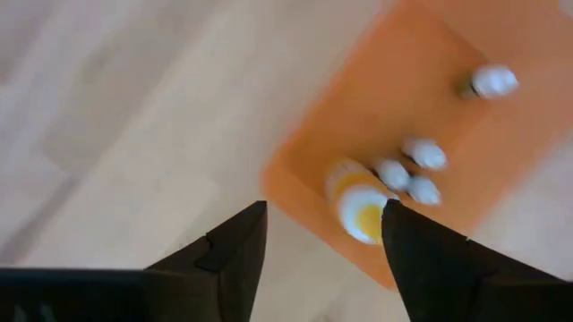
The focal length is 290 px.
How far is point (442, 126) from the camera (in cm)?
23.2
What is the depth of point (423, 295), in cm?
6.6
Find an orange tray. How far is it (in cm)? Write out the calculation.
Pixel: (389, 101)
Endpoints: (351, 55), (516, 183)
Apparent size = sqrt((516 - 351)^2 + (183 - 55)^2) = 209 px
True size: about 17.4 cm
Depth = focal length * true size / apparent size = 290 * 17.4 / 209 = 24.1 cm
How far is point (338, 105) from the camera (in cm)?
23.0
